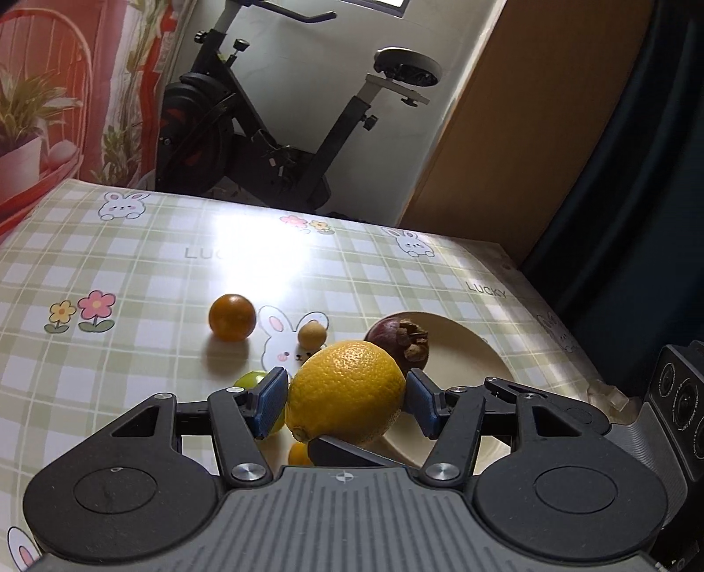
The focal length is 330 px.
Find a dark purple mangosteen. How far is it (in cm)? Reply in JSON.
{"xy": [396, 342], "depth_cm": 28.2}
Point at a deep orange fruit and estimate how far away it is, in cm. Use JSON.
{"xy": [232, 317], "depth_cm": 26.5}
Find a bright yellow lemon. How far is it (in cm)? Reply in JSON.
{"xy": [345, 391], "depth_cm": 13.4}
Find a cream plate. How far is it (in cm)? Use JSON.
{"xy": [462, 347], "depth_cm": 36.3}
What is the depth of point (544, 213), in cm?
63.7
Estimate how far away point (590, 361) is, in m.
0.479
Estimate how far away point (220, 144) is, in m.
1.013
